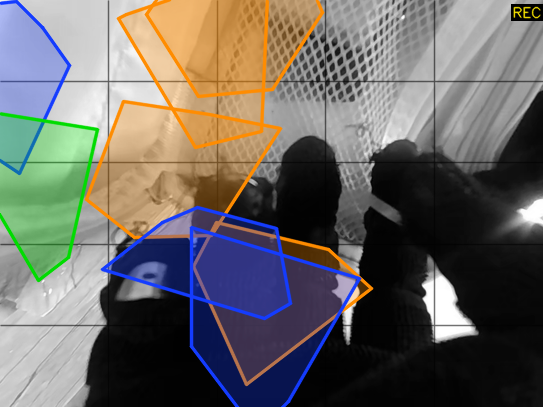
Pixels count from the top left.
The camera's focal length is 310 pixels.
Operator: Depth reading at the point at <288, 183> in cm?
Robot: 10.0 cm.
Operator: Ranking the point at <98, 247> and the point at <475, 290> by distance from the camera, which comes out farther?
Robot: The point at <98, 247>.
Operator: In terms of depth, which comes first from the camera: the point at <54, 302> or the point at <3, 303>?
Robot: The point at <3, 303>.
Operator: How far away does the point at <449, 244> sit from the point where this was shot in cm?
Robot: 6.6 cm.
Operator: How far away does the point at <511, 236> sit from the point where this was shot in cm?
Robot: 5.8 cm.
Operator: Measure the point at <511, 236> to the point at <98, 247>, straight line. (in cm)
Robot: 21.2 cm.
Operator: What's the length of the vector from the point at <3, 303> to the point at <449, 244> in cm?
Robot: 18.7 cm.
